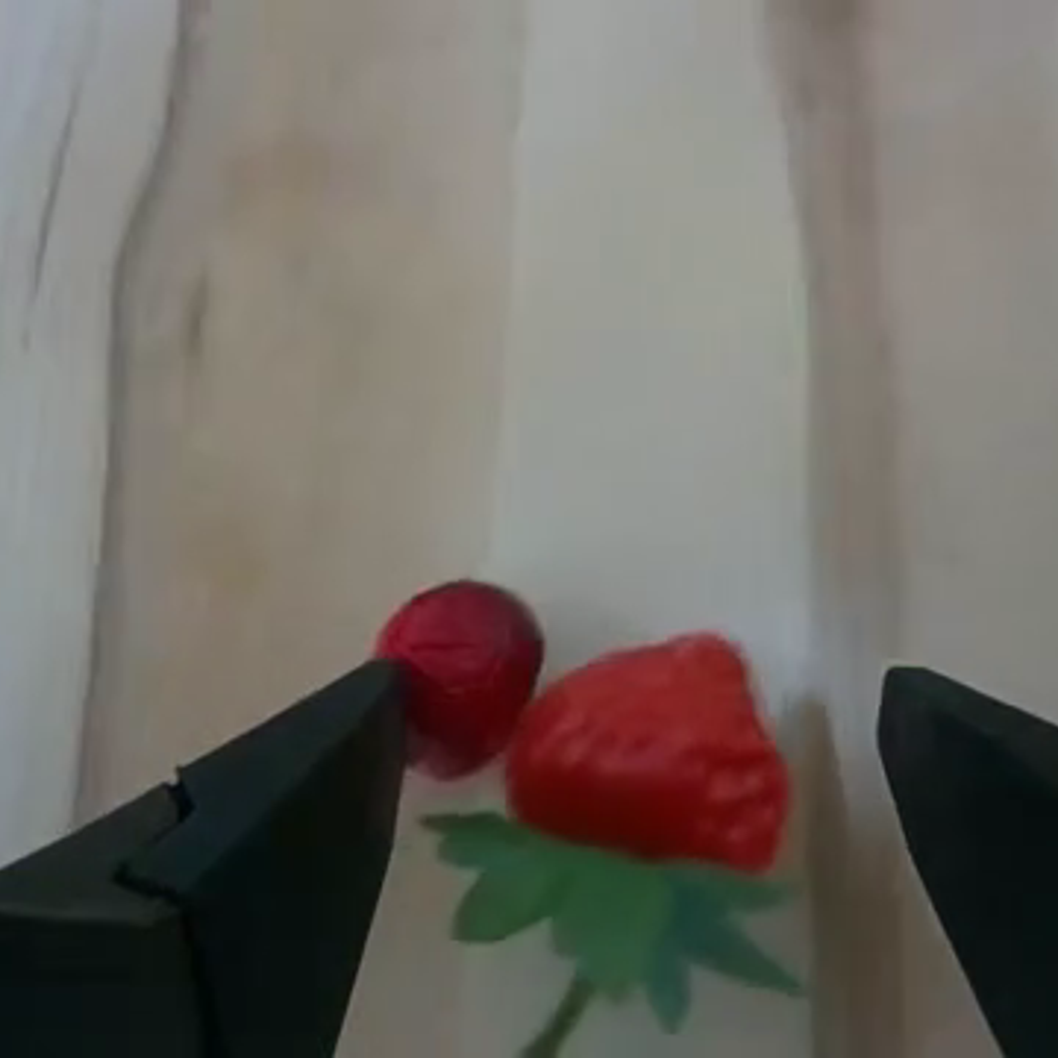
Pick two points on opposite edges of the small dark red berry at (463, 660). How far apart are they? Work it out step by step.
Real size ≈ 2.0 cm
Edges: (438, 588), (497, 754)
Size in pixels = √((497 − 438)² + (754 − 588)²) = 176 px
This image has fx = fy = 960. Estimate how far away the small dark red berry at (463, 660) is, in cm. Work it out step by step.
Distance from the camera = focal length × real size ÷ size in pixels = 960 × 2.0 ÷ 176 = 10.9 cm
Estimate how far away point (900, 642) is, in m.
0.129
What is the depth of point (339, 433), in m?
0.134
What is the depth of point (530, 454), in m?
0.134
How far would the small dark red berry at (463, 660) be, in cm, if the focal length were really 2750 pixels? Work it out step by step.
Distance from the camera = focal length × real size ÷ size in pixels = 2750 × 2.0 ÷ 176 = 31.2 cm
